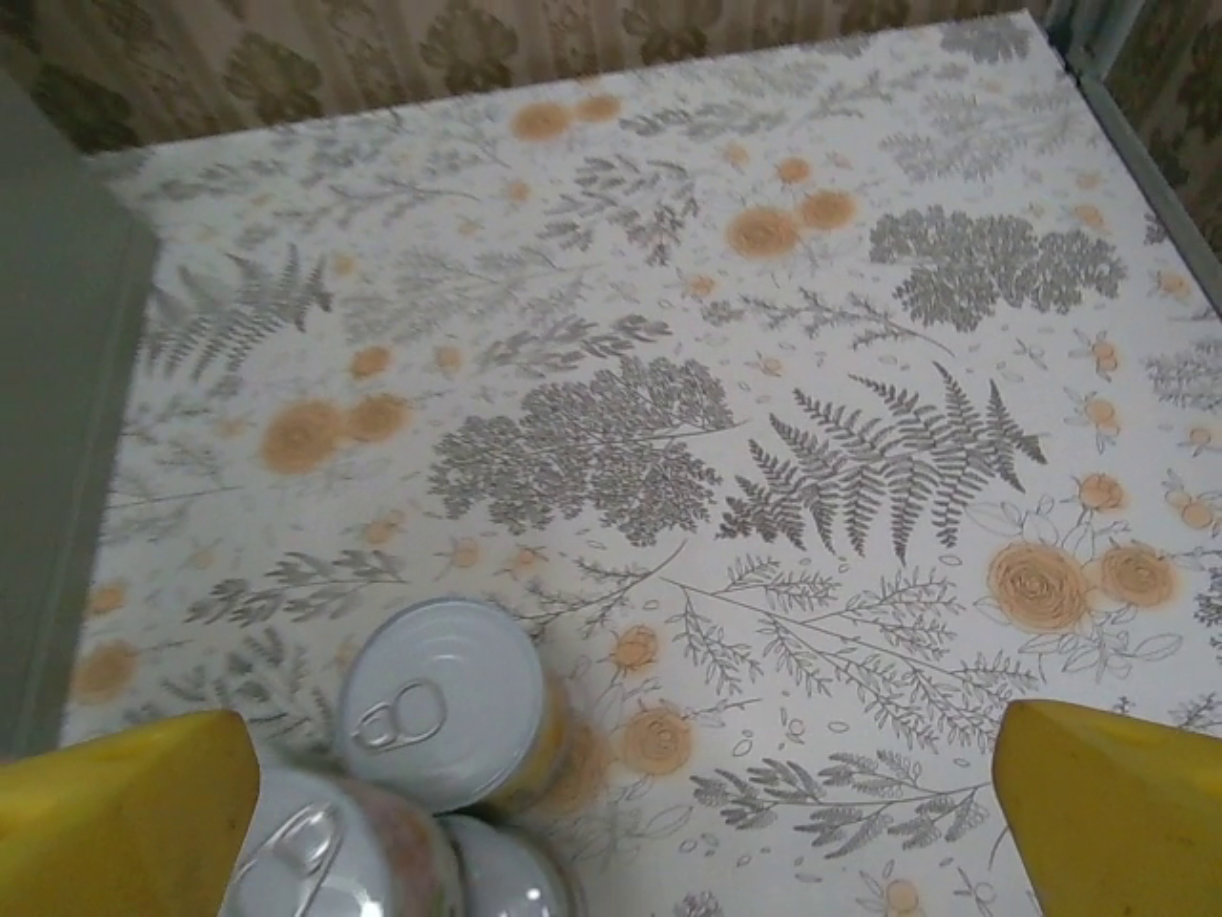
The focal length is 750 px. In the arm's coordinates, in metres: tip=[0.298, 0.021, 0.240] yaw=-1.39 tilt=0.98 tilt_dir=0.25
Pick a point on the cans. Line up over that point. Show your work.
Cans: at (449, 698)
Where the gripper would land: (690, 850)
Gap right in the image ≈ -0.080 m
Gap up in the image ≈ 0.047 m
Image right, in the arm's axes = (cos(yaw), sin(yaw)) = (cos(-1.39), sin(-1.39)) = (0.180, -0.984)
Image up, in the arm's axes = (-sin(yaw), cos(yaw)) = (0.984, 0.180)
Move = gap right × image right + gap up × image up = -0.080 × (0.180, -0.984) + 0.047 × (0.984, 0.180) = (0.032, 0.087) m
Goal = tip + move = (0.298, 0.021) + (0.032, 0.087) = (0.330, 0.108) m
Distance to move = √(0.032² + 0.087²) = 0.093 m
Already lined up (within 0.02 m)? 0.093 ≥ 0.02, so no
